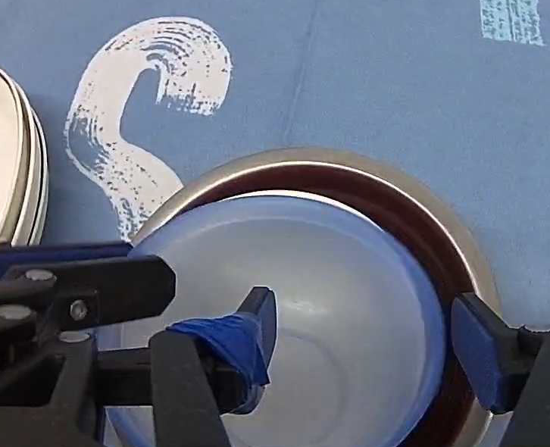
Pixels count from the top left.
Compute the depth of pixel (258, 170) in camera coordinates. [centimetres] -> 22
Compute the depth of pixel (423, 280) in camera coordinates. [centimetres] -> 17
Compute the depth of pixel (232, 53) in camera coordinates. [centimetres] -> 31
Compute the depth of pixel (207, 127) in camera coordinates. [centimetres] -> 29
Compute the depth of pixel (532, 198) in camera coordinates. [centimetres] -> 24
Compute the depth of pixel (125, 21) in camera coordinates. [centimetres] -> 35
